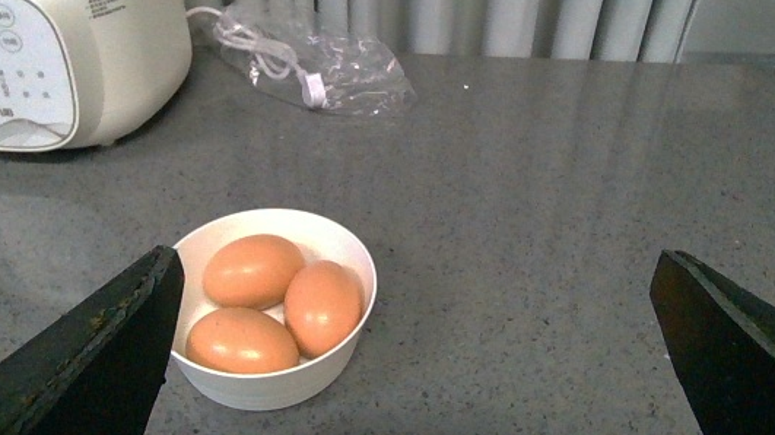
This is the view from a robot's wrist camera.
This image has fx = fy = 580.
- What is the separation between the fingertips and the bowl near (275, 378), in inches? Number only.
= 7.3
